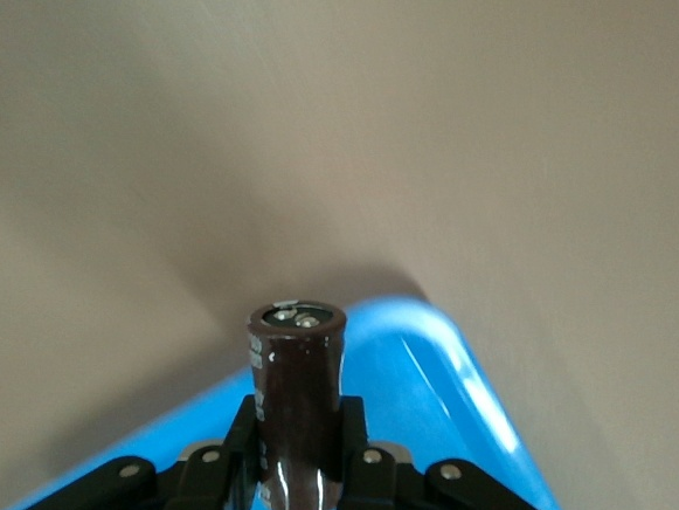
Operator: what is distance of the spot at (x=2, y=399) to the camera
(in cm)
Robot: 22.5 cm
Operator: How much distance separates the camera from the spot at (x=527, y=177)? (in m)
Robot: 0.221 m
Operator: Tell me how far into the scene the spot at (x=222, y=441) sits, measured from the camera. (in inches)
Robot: 5.0 in
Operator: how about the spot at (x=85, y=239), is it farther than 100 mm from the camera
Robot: yes
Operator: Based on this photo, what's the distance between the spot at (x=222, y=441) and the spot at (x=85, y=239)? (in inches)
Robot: 5.4 in
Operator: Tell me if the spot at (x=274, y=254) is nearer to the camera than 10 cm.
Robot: no
